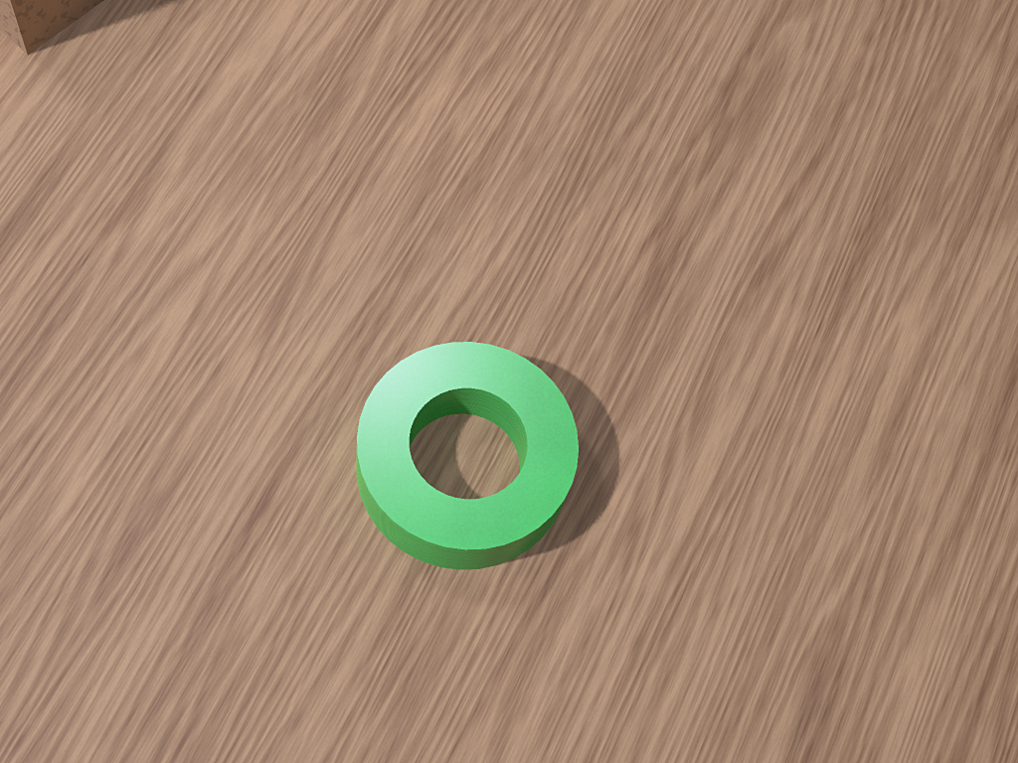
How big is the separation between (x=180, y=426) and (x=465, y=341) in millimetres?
84

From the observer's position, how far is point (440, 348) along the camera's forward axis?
41.9 cm

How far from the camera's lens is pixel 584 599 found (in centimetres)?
41.5

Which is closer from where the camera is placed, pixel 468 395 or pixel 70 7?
pixel 468 395

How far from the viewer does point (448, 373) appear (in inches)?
16.41

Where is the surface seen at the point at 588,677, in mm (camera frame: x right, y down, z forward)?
(21, 79, 407)

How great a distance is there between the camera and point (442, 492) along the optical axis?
0.423 meters

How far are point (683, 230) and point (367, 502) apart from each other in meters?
0.131

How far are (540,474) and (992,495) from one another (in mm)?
135

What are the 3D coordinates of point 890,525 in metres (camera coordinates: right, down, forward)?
(0.108, 0.041, 0.433)

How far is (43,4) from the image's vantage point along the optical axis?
453 mm

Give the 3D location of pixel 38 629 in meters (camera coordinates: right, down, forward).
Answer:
(-0.123, 0.065, 0.397)

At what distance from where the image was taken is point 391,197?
45.8 centimetres

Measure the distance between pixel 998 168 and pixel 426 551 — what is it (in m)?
0.225

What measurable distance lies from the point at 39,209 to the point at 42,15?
0.061m

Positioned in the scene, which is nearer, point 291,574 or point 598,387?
point 291,574

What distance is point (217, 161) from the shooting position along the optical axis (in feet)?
1.499

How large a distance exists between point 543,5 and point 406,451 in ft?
0.552

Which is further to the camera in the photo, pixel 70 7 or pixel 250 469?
pixel 70 7

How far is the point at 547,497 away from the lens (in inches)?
15.96

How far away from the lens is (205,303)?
1.438 ft
